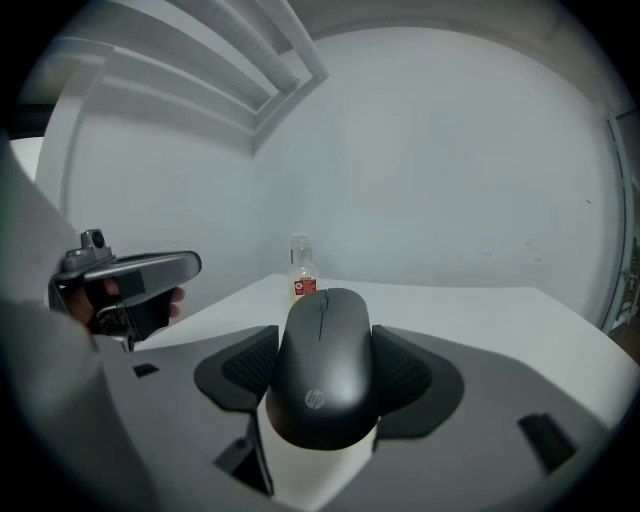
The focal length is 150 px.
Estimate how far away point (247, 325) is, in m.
0.33
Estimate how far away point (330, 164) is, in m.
0.70
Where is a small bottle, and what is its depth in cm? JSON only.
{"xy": [303, 272], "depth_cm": 28.5}
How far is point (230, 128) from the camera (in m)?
0.67
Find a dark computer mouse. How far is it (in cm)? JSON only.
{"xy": [321, 393], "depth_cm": 5.5}
